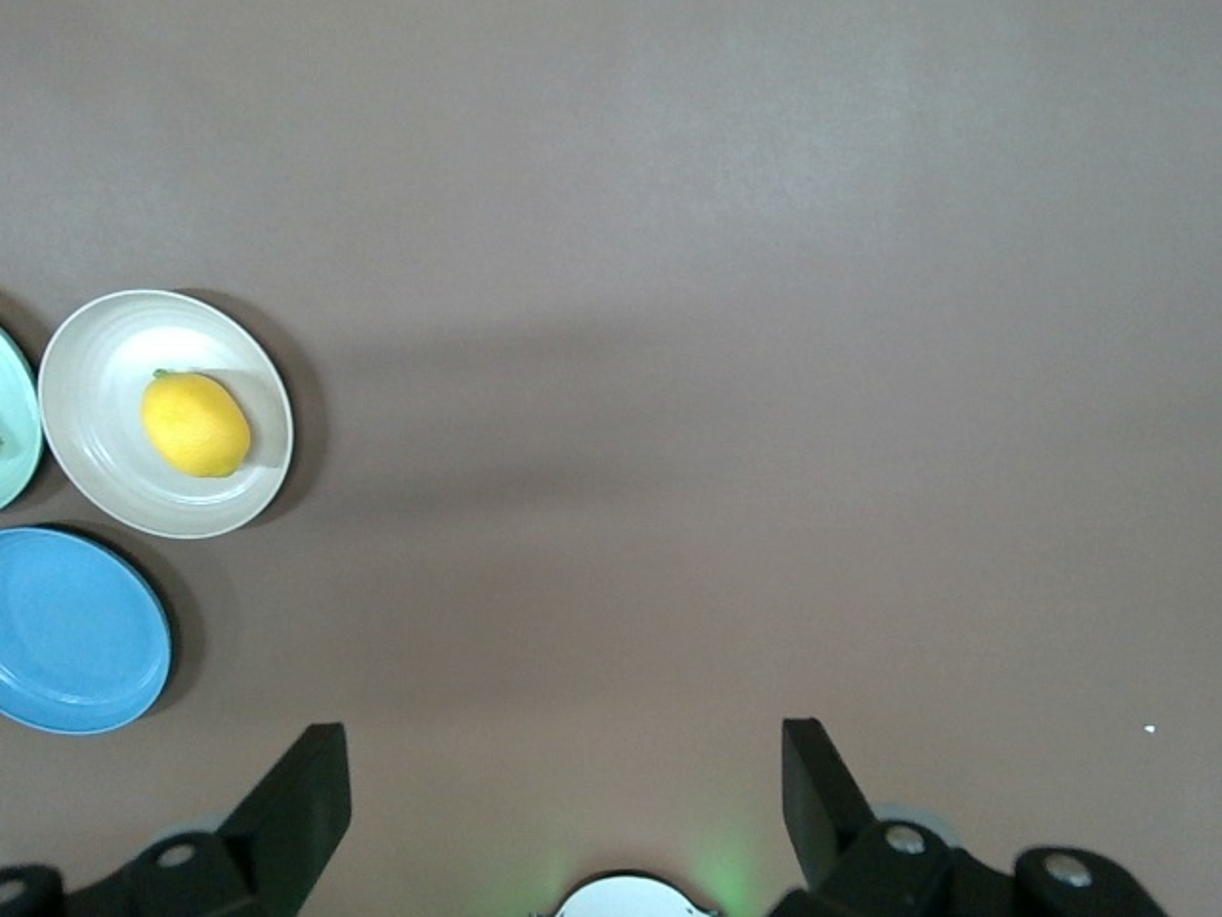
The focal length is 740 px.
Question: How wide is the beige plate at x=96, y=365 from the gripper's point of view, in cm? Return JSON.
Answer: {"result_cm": 19.7}

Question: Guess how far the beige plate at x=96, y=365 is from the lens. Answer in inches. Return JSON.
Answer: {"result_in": 22.3}

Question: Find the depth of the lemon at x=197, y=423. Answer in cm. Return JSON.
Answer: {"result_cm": 53.1}

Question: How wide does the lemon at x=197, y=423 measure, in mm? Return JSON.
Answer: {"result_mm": 85}

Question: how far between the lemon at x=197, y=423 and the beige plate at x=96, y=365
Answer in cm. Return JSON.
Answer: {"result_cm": 11.4}

